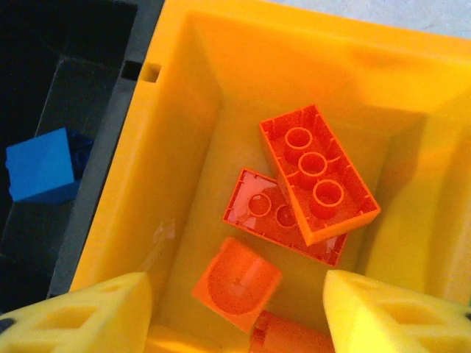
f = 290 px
how far forward along the approach axis is the black bin at pixel 81,81 relative to the finger tips
Options: 21 centimeters | 54 centimeters | 34 centimeters | 14 centimeters
14 centimeters

What distance along the pointing axis separates the jaws from the blue brick at pixel 40,165?
Options: 5 centimeters | 8 centimeters
8 centimeters

Tell me whether the black bin at pixel 81,81 is above or below the gripper axis in the wrist view, and how far.
Options: 5 centimeters up | 5 centimeters down
5 centimeters up

How far are the pincers' tips from the yellow-orange bin at pixel 184,88?
Options: 26 centimeters | 8 centimeters | 4 centimeters | 14 centimeters
8 centimeters

The blue brick at pixel 40,165: left or right of the hand?
Options: left | right
left

L/R offset to the black bin at pixel 81,81 from the tips?
Options: 10 centimeters to the right | 10 centimeters to the left
10 centimeters to the left

